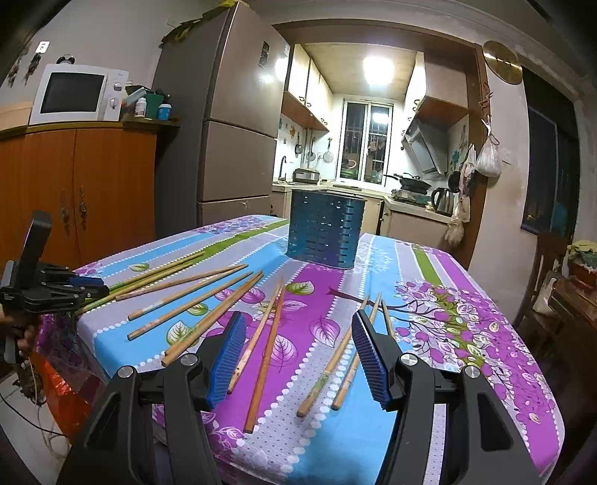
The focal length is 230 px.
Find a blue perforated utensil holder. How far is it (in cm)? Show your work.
Position in the image: (324, 231)
Opposite edges: (289, 223), (359, 234)
Apparent span = √((359 − 289)² + (234 − 223)²) = 71 px
Real span ≈ 14.2 cm
Distance from the camera = focal length × real span ÷ apparent span = 230 × 14.2 ÷ 71 = 46.0 cm
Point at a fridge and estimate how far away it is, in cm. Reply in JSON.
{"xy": [222, 78], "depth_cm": 71.5}
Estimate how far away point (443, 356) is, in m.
0.208
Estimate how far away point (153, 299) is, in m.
0.265
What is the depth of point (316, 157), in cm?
330.4
